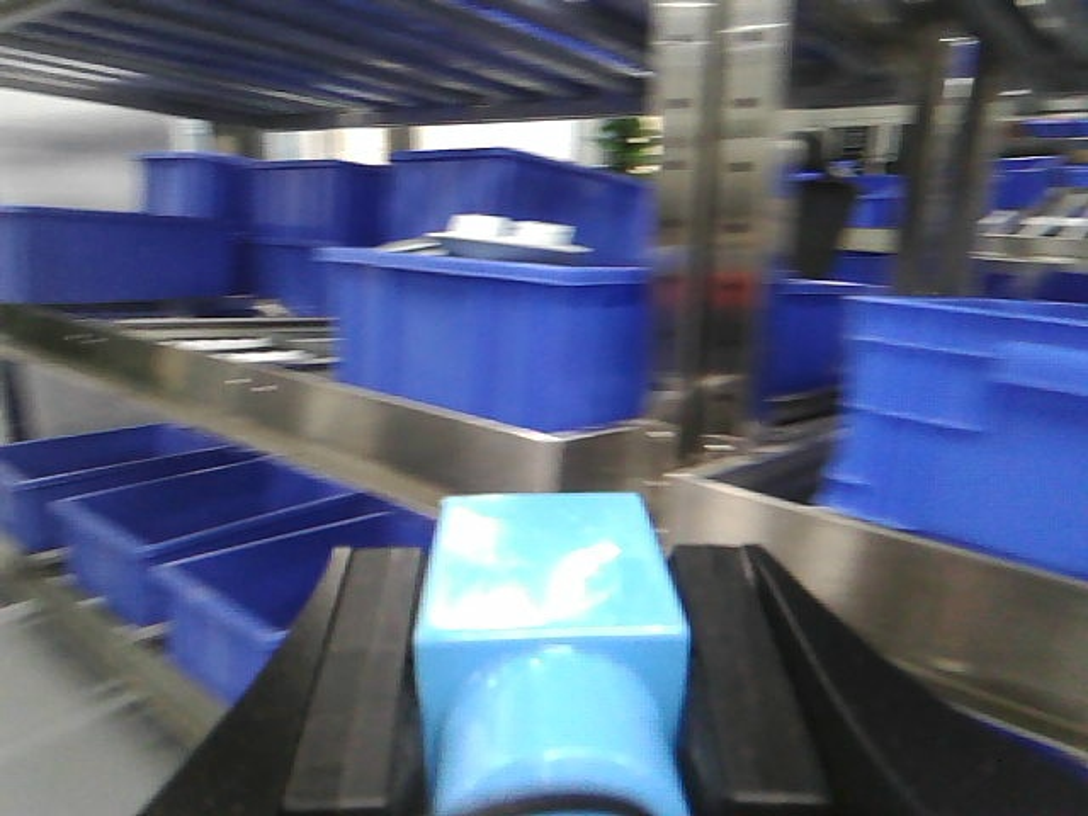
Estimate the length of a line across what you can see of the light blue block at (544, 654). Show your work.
True size: about 3.1 cm
Edges: (413, 654), (689, 654)
Size in pixels = 689 - 413 = 276 px
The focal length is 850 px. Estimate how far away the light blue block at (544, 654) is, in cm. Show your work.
Depth = focal length * true size / size in pixels = 850 * 3.1 / 276 = 9.5 cm
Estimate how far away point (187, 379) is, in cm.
107.9
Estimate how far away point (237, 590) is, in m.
1.388
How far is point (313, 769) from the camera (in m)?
0.078
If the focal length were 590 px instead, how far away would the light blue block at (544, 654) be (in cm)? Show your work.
Depth = focal length * true size / size in pixels = 590 * 3.1 / 276 = 6.6 cm
